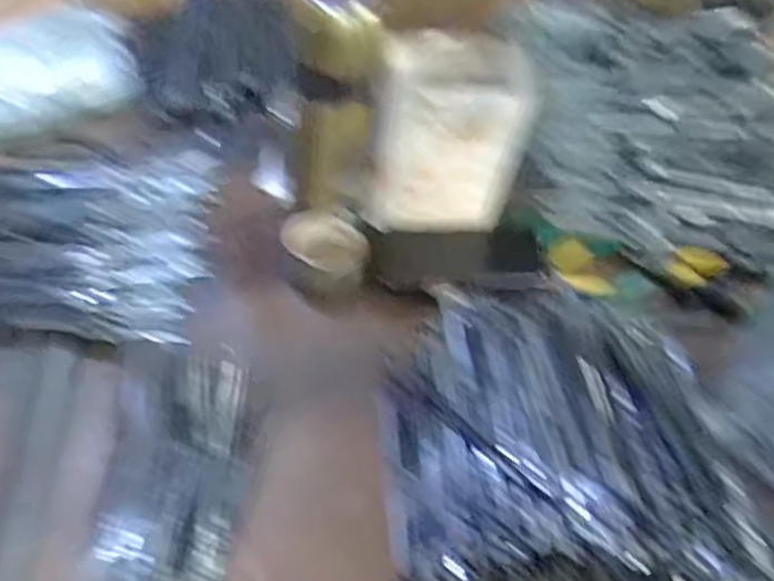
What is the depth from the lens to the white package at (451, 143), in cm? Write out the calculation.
Edges: (447, 31), (447, 232)
Real size parallel to the image plane ≈ 18.5 cm
Size in the image = 232 - 31 = 201 px
Focal length ≈ 680 px
Distance from the camera = focal length * real size / size in the image = 680 * 18.5 / 201 = 62.6 cm
